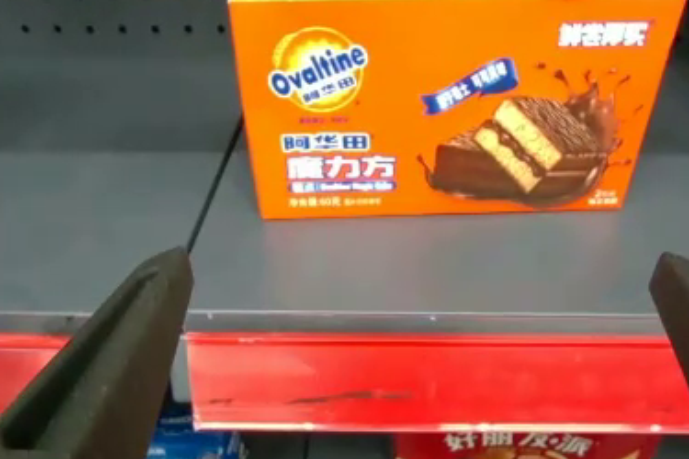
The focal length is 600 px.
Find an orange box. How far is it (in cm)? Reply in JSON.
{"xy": [449, 87], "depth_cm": 30.2}
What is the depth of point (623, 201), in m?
0.33
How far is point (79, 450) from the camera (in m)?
0.07
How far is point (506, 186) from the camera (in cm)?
33.5
